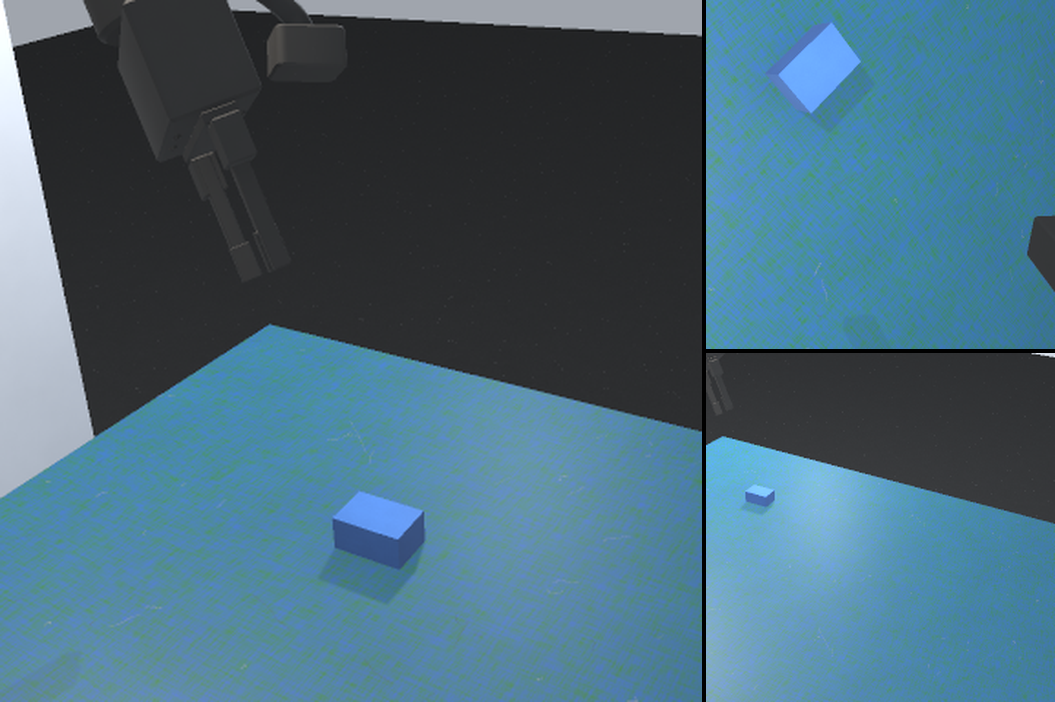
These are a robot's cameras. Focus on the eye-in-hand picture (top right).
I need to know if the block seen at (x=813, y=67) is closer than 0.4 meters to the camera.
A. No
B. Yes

B

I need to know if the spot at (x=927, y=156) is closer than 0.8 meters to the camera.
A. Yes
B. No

A

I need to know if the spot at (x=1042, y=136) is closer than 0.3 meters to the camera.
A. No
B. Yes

A

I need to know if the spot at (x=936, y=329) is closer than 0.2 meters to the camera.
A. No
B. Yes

A

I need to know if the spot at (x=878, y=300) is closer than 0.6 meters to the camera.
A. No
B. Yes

B

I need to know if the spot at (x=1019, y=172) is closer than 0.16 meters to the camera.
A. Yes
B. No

B

